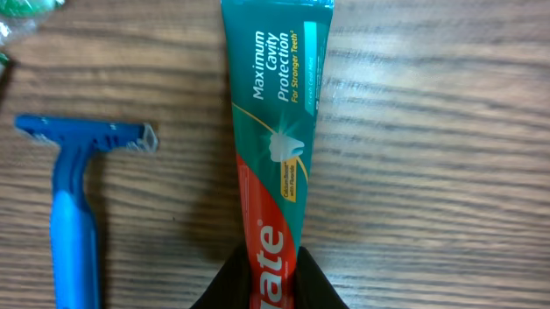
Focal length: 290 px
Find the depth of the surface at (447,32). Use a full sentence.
The surface at (447,32) is at a depth of 9.4 centimeters.

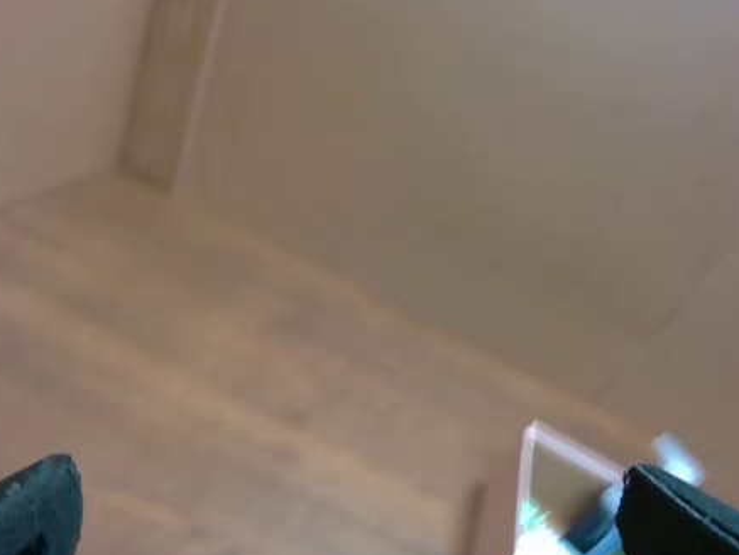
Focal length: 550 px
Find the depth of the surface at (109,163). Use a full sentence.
The surface at (109,163) is at a depth of 91.9 centimeters.

